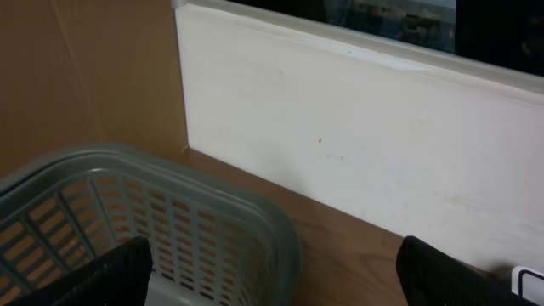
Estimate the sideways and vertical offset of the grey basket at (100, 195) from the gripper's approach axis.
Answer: left 21.8 cm and down 12.7 cm
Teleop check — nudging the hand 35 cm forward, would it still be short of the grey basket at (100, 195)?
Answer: no
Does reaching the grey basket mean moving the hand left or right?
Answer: left
